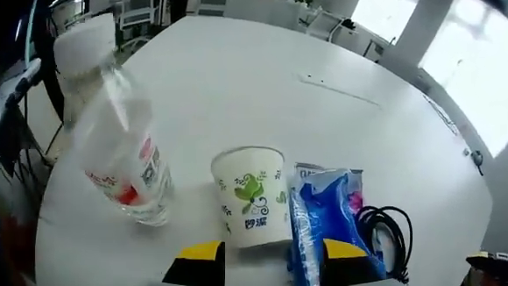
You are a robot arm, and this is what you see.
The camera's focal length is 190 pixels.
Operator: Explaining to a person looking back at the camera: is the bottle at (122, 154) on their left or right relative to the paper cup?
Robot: right
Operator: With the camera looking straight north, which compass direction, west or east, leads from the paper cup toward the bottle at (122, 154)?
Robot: west
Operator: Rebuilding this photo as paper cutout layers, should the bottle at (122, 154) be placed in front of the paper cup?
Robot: yes
